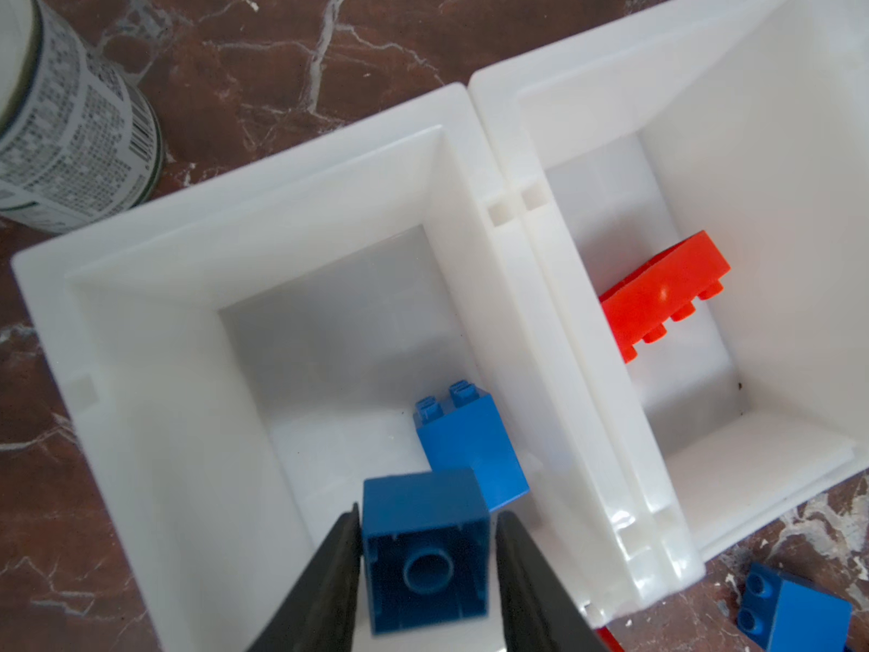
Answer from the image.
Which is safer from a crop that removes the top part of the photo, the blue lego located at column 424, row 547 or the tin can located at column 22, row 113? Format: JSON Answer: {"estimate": "the blue lego"}
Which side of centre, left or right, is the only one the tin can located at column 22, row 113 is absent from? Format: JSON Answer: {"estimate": "right"}
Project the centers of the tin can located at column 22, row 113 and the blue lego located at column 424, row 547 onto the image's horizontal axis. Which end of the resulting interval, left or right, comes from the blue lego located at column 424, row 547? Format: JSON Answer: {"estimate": "right"}
